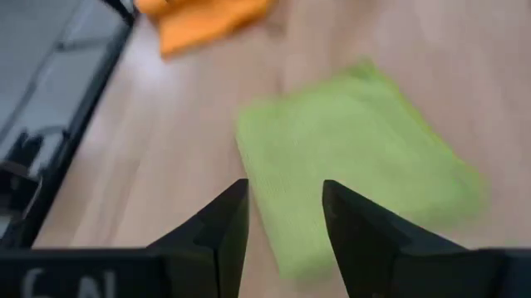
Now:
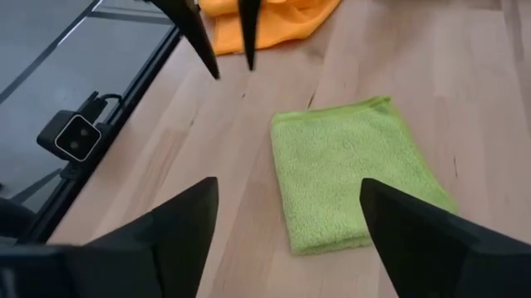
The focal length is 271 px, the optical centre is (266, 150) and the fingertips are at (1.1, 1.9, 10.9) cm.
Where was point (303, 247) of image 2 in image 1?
[293, 269]
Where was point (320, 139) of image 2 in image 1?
[296, 130]
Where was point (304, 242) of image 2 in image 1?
[294, 263]
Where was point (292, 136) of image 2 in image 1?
[261, 135]
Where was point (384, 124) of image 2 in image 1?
[371, 94]
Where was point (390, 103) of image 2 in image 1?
[374, 67]
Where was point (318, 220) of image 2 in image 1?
[308, 232]
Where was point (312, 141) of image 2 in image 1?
[286, 135]
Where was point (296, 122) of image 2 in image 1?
[264, 116]
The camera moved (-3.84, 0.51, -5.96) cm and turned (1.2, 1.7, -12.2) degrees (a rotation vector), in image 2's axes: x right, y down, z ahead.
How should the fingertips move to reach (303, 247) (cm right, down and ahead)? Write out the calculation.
Same point in image 1: (293, 269)
Lens distortion: small
With the camera's turn undone = (293, 269) rotated by (-1.2, -1.7, 12.2) degrees = (259, 278)
Disparity in x = 259 - 303 = -44 px
Pixels from centre = 259 - 266 = -7 px
Depth = (focal length * move right - pixels from centre * move ahead) / disparity = (271 * (-3.84) - (-7) * (-5.96)) / (-44) = (-1040.64 - 41.72) / (-44) = -1082.36 / (-44) = 24.6 cm
Right of the camera = (x - centre x) * depth / focal length = (303 - 266) * 24.6 / 271 = 3.4 cm
Down from the camera = (y - centre y) * depth / focal length = (247 - 150) * 24.6 / 271 = 8.8 cm
Offset = (right, down, depth) - fingertips = (3.4, 8.8, 24.6) - (1.1, 1.9, 10.9) = (2.3, 6.9, 13.7) cm
If I closed now, would that point be between the fingertips? no
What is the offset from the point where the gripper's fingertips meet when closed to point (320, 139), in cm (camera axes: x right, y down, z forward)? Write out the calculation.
Same point in image 1: (296, 130)
Lens distortion: small
With the camera's turn undone = (296, 130) rotated by (-1.2, -1.7, 12.2) degrees = (291, 142)
Disparity in x = 291 - 320 = -29 px
Pixels from centre = 291 - 266 = 25 px
Depth = (focal length * move right - pixels from centre * move ahead) / disparity = (271 * (-3.84) - 25 * (-5.96)) / (-29) = (-1040.64 - (-149)) / (-29) = -891.64 / (-29) = 30.7 cm
Right of the camera = (x - centre x) * depth / focal length = (320 - 266) * 30.7 / 271 = 6.1 cm
Down from the camera = (y - centre y) * depth / focal length = (139 - 150) * 30.7 / 271 = -1.2 cm
Offset = (right, down, depth) - fingertips = (6.1, -1.2, 30.7) - (1.1, 1.9, 10.9) = (5.0, -3.1, 19.8) cm
If I closed now, would that point be between the fingertips? no
